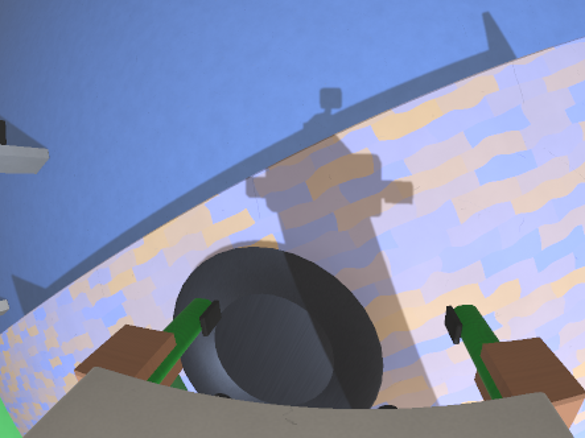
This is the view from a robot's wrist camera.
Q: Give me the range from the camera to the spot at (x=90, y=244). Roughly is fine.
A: approx. 1384 millimetres
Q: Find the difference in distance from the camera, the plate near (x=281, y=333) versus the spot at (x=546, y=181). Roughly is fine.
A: approx. 95 millimetres
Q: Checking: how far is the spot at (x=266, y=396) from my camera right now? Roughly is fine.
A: approx. 362 millimetres
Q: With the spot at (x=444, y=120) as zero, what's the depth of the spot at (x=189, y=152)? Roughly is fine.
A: approx. 876 millimetres
